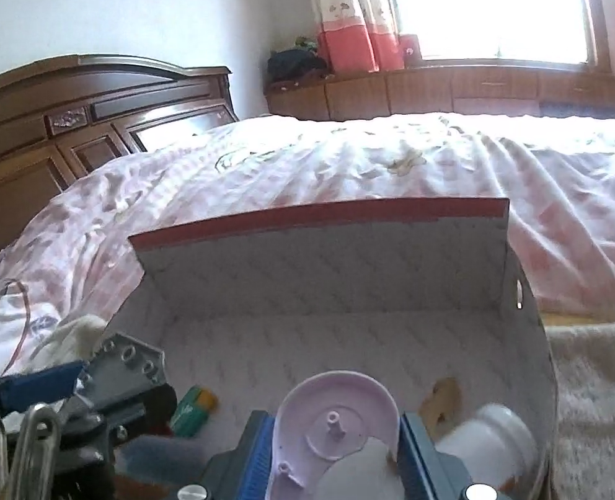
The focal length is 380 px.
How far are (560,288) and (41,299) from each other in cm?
65.9

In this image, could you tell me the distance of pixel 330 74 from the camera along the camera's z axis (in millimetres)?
2325

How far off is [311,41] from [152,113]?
153.6cm

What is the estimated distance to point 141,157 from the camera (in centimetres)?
81.1

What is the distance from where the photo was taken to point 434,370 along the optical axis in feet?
0.69

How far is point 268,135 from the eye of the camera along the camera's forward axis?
45.14 inches

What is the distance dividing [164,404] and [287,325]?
14.5 cm

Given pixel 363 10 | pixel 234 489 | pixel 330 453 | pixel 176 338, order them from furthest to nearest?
pixel 363 10, pixel 176 338, pixel 330 453, pixel 234 489

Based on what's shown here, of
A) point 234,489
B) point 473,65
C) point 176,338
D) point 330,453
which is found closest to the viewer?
point 234,489

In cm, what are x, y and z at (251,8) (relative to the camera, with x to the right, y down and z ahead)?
(-39.8, -167.7, 220.4)

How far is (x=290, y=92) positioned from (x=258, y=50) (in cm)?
38.6

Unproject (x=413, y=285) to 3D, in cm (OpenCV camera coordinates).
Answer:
(7.1, 2.2, 24.7)

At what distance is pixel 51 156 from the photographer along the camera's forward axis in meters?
0.95

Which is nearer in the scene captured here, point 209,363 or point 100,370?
point 100,370

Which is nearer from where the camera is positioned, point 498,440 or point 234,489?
point 234,489

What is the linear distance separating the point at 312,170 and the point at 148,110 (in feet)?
4.01

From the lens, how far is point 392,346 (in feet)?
0.78

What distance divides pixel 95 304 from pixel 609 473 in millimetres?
523

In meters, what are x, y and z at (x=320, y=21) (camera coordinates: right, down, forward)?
(0.057, -1.549, 2.216)

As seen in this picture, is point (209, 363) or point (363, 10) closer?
point (209, 363)

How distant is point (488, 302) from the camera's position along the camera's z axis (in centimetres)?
23.7

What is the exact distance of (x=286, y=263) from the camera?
26.5 cm

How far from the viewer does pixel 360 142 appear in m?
0.59
